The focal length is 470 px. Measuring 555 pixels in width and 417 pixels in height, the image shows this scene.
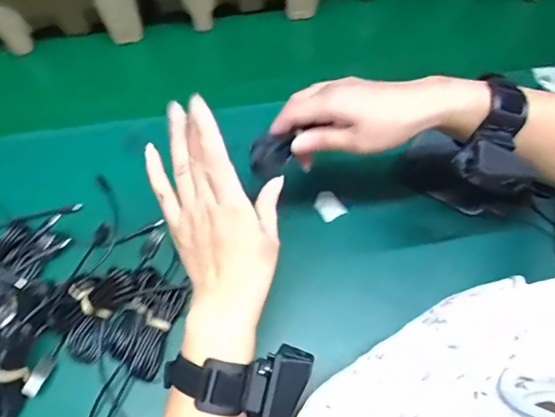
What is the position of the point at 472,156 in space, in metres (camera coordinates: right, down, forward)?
(0.148, -0.040, 0.358)

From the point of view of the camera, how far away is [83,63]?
64.4cm

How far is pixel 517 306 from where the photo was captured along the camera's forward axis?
0.30 m

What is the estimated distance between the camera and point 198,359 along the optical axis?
32.9 centimetres

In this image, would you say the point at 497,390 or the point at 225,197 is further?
the point at 225,197

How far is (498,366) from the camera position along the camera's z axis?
259mm

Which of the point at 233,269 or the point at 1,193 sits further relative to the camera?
the point at 1,193

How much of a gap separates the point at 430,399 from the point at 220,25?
52.0 centimetres

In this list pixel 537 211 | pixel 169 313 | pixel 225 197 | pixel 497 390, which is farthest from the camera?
pixel 537 211

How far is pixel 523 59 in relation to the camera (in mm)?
683

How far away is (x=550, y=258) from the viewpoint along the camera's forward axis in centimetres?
48.5

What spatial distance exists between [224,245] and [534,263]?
1.105ft

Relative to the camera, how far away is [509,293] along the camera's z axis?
312mm

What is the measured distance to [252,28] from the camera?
622 mm

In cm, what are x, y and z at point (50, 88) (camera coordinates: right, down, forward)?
(-31.8, -16.8, 66.1)

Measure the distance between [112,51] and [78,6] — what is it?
6.8 centimetres

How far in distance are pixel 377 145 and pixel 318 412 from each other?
203 millimetres

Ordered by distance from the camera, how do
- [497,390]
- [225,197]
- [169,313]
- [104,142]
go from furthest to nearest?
[104,142] > [169,313] > [225,197] > [497,390]

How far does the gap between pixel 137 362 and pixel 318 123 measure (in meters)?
0.27

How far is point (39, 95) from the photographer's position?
66.4cm

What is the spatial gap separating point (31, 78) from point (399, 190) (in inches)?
20.26

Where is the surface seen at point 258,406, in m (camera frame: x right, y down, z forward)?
(-0.014, 0.144, 0.344)

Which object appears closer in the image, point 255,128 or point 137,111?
point 255,128
